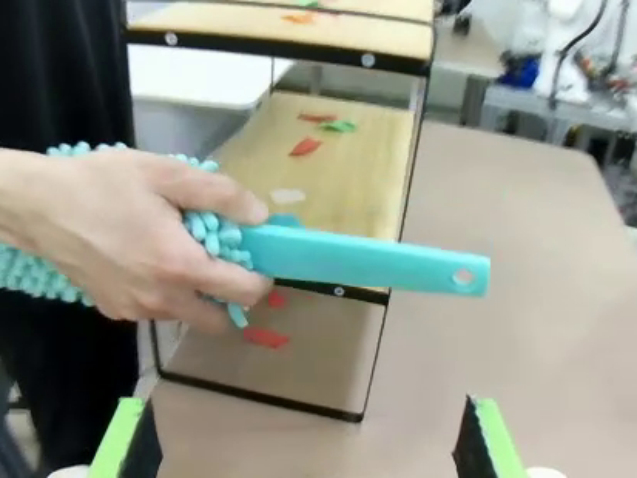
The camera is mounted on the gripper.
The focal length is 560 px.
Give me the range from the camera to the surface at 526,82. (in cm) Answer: 205.8 centimeters
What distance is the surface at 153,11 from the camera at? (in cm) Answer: 35.9 centimeters
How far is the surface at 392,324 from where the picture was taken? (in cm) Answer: 62.7 centimeters
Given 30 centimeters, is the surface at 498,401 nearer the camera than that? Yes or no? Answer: No
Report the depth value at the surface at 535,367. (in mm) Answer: 583 millimeters
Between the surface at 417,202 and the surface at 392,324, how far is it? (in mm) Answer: 290 millimeters
